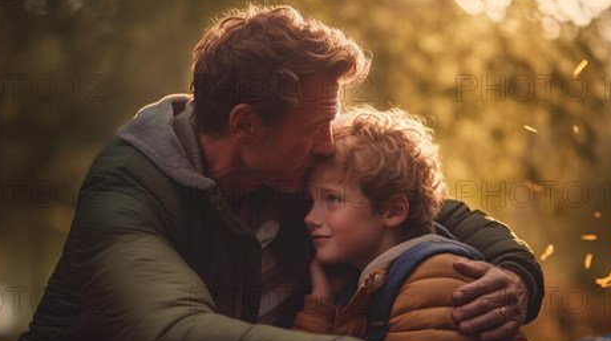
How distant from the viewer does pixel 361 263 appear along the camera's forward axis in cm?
355

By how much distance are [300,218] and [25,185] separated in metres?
7.12

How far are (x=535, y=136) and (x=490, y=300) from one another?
529 cm

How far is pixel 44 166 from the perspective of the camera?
996 cm

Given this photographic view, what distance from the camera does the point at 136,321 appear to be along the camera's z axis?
293 cm

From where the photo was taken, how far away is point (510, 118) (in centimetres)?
806

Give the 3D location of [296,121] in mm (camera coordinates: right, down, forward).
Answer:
(-33, -187, 3722)

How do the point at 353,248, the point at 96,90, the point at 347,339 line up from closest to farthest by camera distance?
the point at 347,339
the point at 353,248
the point at 96,90

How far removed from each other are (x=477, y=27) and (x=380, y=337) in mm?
5143

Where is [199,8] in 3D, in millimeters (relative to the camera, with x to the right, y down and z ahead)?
(-848, -1301, 7894)

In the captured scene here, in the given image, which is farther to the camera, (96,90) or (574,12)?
(96,90)

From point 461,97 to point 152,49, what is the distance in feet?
9.43

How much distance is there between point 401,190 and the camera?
11.6 ft

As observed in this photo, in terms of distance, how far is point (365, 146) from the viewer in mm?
3575

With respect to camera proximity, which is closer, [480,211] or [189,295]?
[189,295]

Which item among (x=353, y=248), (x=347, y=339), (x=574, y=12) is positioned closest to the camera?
(x=347, y=339)

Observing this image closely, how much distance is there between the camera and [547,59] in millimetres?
7693

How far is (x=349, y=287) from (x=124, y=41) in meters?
5.46

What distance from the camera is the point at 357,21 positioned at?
8190 mm

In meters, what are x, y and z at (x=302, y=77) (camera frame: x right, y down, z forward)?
(-0.01, -0.35, 3.69)

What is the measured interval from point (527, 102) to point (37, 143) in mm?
4850

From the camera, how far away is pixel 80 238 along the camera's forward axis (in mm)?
3283

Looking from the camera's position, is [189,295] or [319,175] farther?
[319,175]
